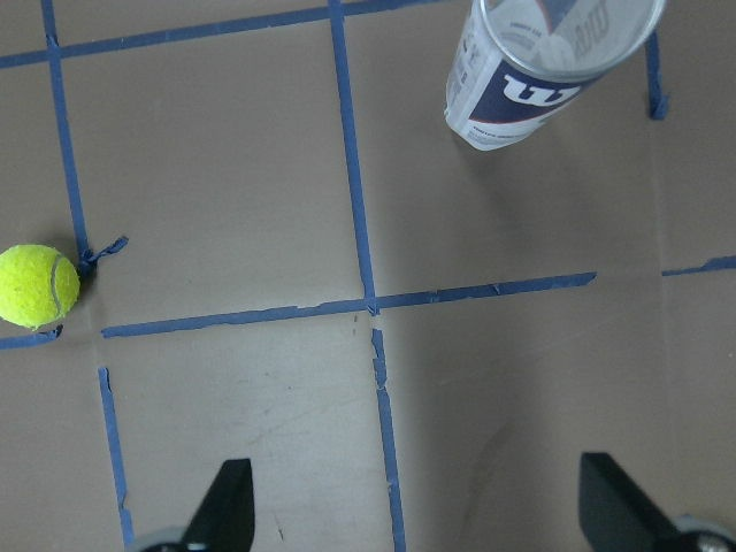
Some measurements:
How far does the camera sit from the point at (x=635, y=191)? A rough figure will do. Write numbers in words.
forty-three centimetres

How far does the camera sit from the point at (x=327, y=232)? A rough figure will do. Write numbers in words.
forty-four centimetres

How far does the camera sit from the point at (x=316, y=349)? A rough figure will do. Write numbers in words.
forty-five centimetres

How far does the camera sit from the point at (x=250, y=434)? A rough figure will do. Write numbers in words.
forty-six centimetres

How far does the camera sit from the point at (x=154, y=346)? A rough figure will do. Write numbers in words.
forty-six centimetres

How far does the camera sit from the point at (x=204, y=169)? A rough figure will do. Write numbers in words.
forty-five centimetres

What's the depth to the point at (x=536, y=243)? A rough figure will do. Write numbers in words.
forty-four centimetres

